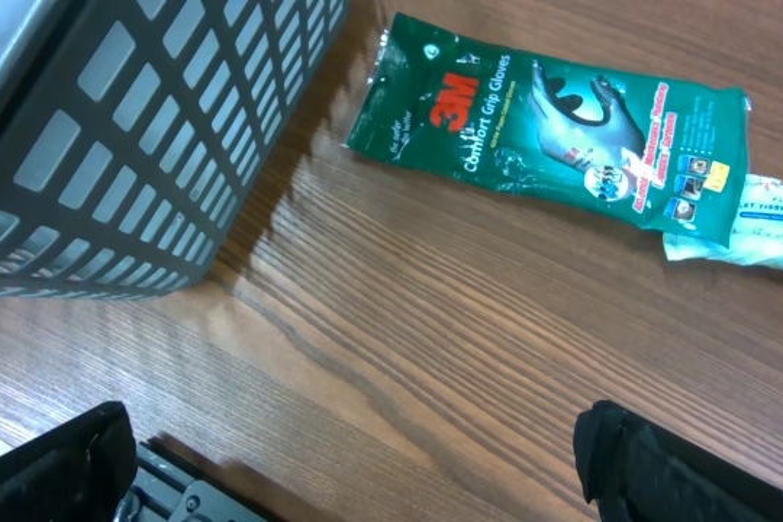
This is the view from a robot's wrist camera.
### To line up with the green packet, should the gripper sidestep left or right?
right

### The location of the grey slatted basket at [92, 203]: how do I move the green packet at [616, 142] there, using the camera's left/right, up/down and forward/back? (Unit: cm) No need to be exact.
left: 31, then down: 7, then back: 18

